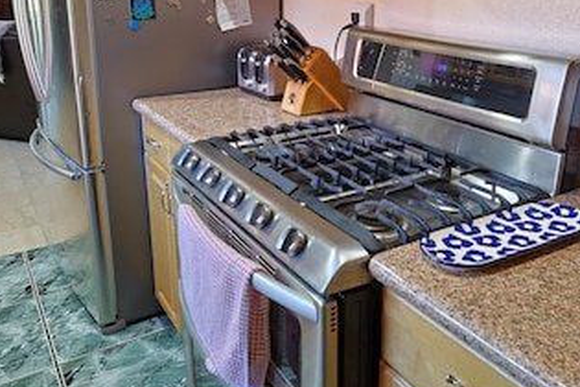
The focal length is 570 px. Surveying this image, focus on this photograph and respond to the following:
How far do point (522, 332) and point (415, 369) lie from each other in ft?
0.78

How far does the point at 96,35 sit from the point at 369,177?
1.14 m

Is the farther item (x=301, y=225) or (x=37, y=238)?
(x=37, y=238)

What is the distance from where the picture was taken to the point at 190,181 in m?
1.45

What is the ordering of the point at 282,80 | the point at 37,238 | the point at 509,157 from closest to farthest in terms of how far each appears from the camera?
the point at 509,157, the point at 282,80, the point at 37,238

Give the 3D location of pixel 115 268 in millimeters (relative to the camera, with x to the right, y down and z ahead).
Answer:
(-651, 269, 2224)

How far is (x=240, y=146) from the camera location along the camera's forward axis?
1.51 m

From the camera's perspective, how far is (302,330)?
3.50 feet

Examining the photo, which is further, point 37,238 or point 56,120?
point 37,238

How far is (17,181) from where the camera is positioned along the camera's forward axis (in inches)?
150

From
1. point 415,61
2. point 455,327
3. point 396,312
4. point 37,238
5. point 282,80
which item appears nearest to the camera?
point 455,327

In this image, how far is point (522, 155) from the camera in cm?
124

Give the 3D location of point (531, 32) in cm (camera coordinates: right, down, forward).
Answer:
(60, -40, 135)

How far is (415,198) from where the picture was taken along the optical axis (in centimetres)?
119

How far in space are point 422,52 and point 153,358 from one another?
144 centimetres

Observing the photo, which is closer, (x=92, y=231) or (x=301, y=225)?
(x=301, y=225)

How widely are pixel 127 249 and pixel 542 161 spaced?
1561mm

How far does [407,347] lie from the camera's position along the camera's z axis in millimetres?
965

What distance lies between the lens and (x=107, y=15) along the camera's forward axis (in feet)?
6.19

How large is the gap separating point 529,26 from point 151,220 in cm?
146

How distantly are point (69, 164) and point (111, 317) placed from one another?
604mm

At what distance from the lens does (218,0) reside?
2.09 meters

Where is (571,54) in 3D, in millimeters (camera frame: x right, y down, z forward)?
(652, -322, 1264)
